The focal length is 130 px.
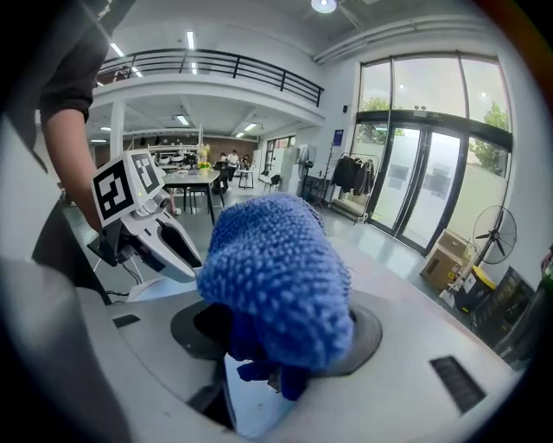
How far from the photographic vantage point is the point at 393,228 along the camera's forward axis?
2227 mm

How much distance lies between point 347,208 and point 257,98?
3425 mm

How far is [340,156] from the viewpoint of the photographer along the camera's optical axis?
2.993 meters

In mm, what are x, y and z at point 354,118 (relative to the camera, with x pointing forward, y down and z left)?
(2580, -2569, -2039)

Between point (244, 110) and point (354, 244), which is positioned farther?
point (244, 110)

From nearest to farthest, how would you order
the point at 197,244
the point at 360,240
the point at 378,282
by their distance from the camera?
the point at 378,282, the point at 197,244, the point at 360,240

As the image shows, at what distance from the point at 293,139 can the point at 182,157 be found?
401.6cm

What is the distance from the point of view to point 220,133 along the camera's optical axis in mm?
4647

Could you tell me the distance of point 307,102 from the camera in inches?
110.34

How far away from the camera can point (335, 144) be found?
121.07 inches

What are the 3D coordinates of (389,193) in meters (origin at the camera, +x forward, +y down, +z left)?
(2.282, -0.544, -2.462)

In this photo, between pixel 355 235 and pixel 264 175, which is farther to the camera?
pixel 264 175

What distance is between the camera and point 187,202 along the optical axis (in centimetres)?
235.6

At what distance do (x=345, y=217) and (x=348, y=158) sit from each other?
1.368m

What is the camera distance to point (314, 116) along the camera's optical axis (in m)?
3.137

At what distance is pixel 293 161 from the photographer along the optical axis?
160.04 inches

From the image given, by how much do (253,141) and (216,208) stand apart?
13.056ft

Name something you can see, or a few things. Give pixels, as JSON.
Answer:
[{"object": "cloth", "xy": [276, 267]}]
